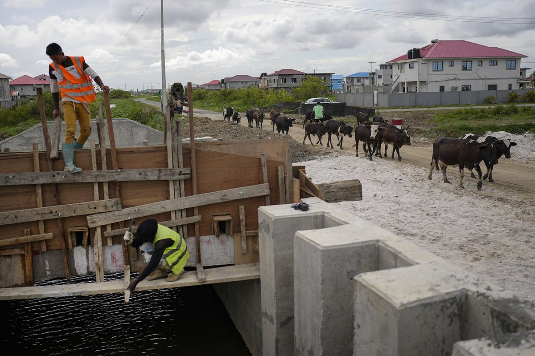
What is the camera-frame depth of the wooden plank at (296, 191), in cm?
749.2
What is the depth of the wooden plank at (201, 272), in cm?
708.6
